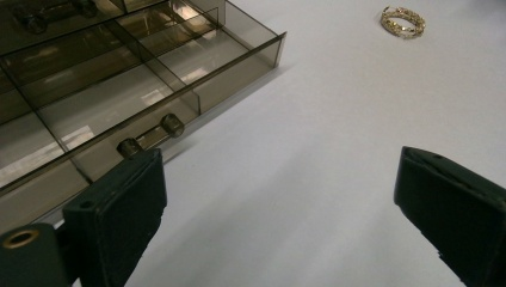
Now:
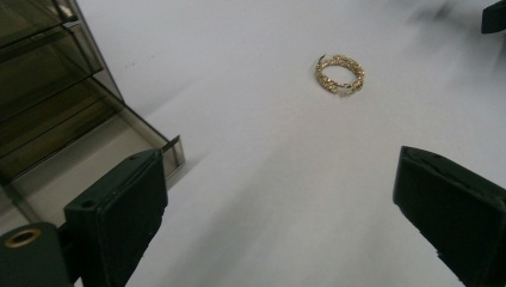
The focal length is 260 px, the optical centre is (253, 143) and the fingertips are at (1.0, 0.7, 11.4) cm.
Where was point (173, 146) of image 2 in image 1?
[281, 40]
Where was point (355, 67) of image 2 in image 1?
[415, 19]
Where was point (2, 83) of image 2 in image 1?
out of view
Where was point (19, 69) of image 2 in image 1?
out of view
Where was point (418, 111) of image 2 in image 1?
[475, 56]
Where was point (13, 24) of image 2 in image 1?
out of view
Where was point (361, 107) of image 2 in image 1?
[422, 49]
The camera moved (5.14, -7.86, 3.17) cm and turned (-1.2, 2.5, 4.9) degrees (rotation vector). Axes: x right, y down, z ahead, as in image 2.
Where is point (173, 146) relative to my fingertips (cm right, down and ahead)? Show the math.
Same point in image 1: (281, 40)
Lens distortion: small
With the camera's turn undone = (281, 40) rotated by (1.2, -2.5, -4.9) degrees = (261, 32)
Shift in y = 32 - 146 = -114 px
Pixels from centre = 32 - 143 = -111 px
Depth = (focal length · move down - pixels from centre · move ahead) / shift = (260 · (-7.86) - (-111) · 3.17) / (-114) = (-2043.6 - (-351.87)) / (-114) = -1691.73 / (-114) = 14.8 cm
Right of the camera = (x - centre x) · depth / focal length = (173 - 253) · 14.8 / 260 = -4.6 cm
Down from the camera = (y - centre y) · depth / focal length = (146 - 143) · 14.8 / 260 = 0.2 cm
Offset = (right, down, depth) - fingertips = (-4.6, 0.2, 14.8) - (1.0, 0.7, 11.4) = (-5.6, -0.5, 3.4) cm
Between the fingers? no
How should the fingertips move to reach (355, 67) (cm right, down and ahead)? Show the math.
Same point in image 1: (415, 19)
Lens distortion: small
With the camera's turn undone = (415, 19) rotated by (1.2, -2.5, -4.9) degrees = (390, 3)
Shift in y = 3 - 67 = -64 px
Pixels from centre = 3 - 143 = -140 px
Depth = (focal length · move down - pixels from centre · move ahead) / shift = (260 · (-7.86) - (-140) · 3.17) / (-64) = (-2043.6 - (-443.8)) / (-64) = -1599.8 / (-64) = 25.0 cm
Right of the camera = (x - centre x) · depth / focal length = (355 - 253) · 25.0 / 260 = 9.8 cm
Down from the camera = (y - centre y) · depth / focal length = (67 - 143) · 25.0 / 260 = -7.3 cm
Offset = (right, down, depth) - fingertips = (9.8, -7.3, 25.0) - (1.0, 0.7, 11.4) = (8.8, -8.0, 13.6) cm
Between the fingers? no
